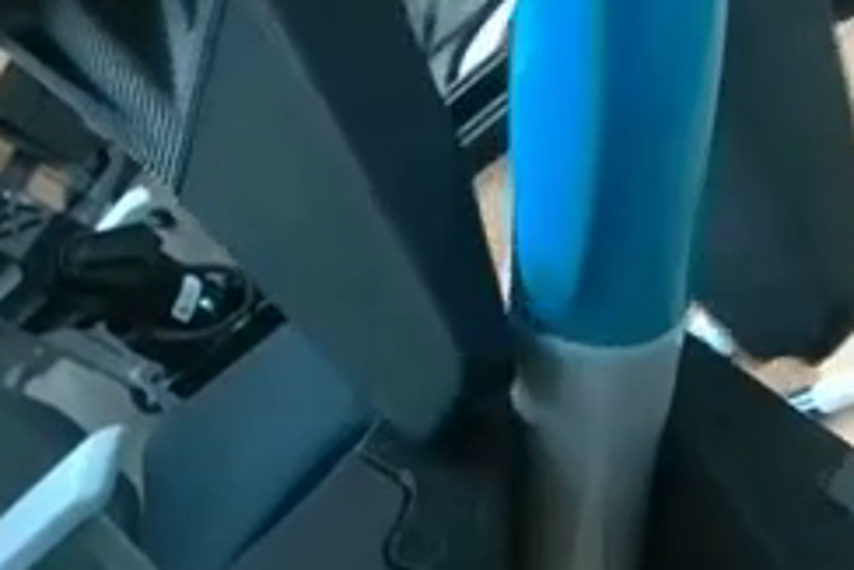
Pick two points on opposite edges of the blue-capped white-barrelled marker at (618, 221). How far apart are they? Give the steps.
Real span ≈ 1.1 cm
Edge pixels: (515, 215), (693, 226)
Apparent span = √((693 - 515)² + (226 - 215)²) = 178 px
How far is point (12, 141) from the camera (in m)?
4.191
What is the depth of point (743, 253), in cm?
9.3
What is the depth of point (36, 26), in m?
0.117
